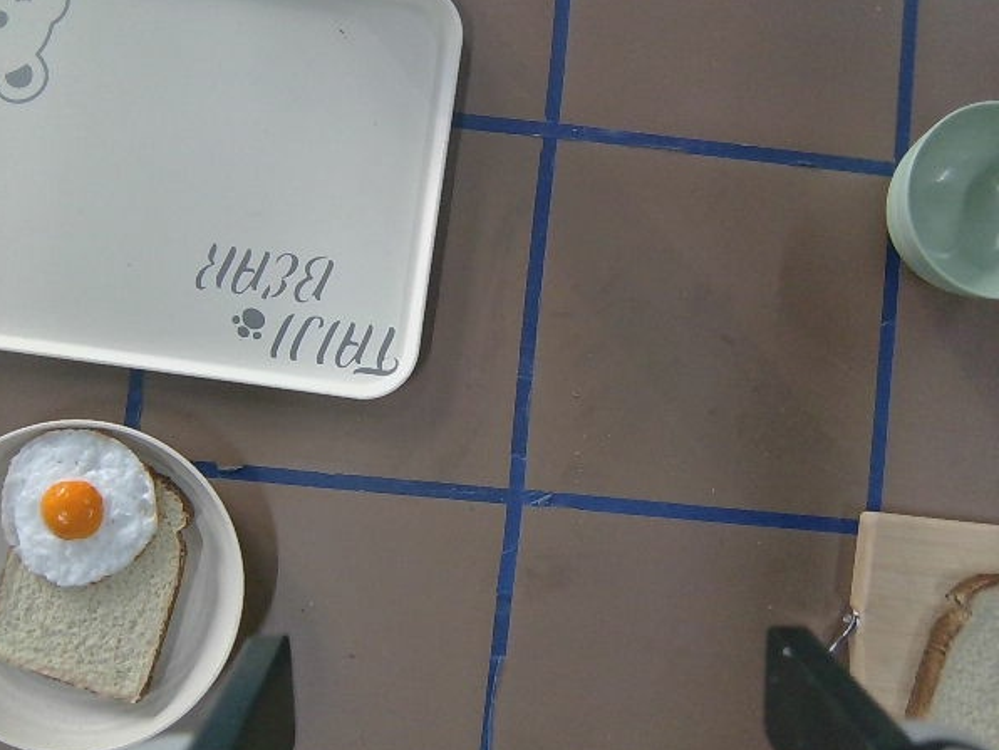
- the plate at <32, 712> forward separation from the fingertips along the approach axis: 29 centimetres
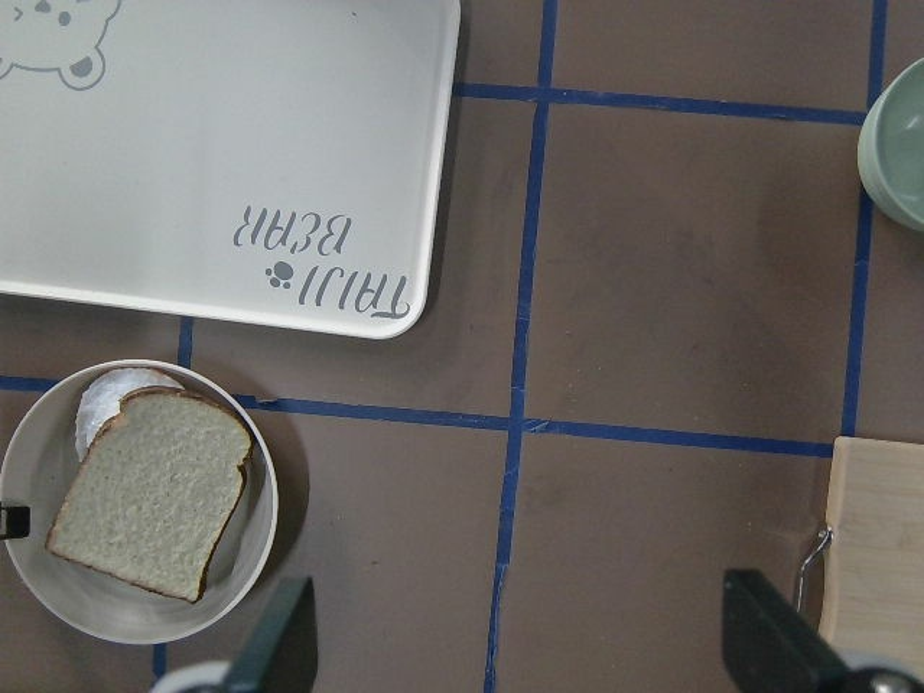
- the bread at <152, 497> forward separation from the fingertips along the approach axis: 30 centimetres
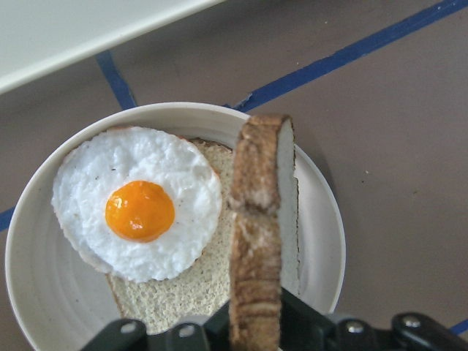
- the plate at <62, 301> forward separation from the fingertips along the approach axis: 5 centimetres
